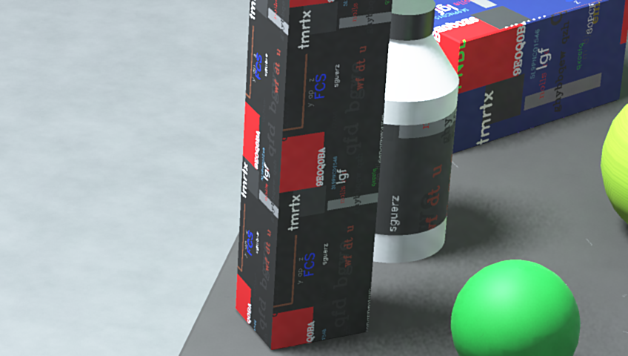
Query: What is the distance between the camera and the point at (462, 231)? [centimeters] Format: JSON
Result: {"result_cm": 120}
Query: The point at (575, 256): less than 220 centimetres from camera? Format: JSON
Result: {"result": true}
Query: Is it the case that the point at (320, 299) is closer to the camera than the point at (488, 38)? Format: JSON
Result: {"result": true}
